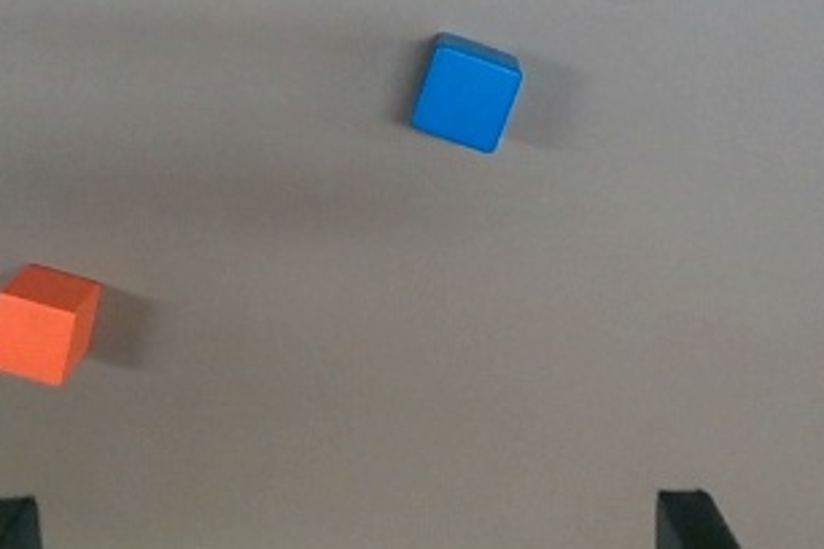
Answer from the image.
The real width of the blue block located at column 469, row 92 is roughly 4.7 centimetres.
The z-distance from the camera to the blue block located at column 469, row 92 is 57.2 centimetres.
